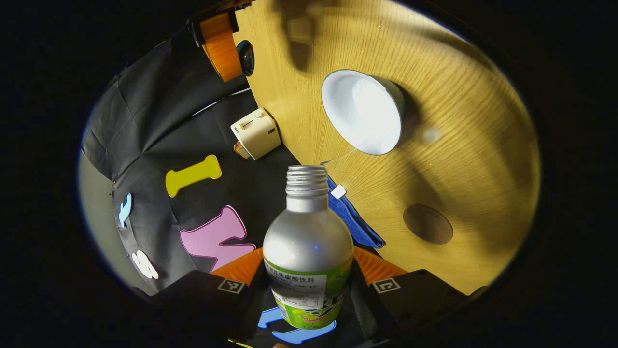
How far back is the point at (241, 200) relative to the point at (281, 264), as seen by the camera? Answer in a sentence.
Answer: Depth difference is 48.7 centimetres.
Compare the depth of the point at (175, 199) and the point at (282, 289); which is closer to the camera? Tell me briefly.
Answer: The point at (282, 289), I think.
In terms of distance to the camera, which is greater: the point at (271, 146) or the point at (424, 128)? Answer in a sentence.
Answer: The point at (271, 146) is farther.
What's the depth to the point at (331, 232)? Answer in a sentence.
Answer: It's 8.7 centimetres away.
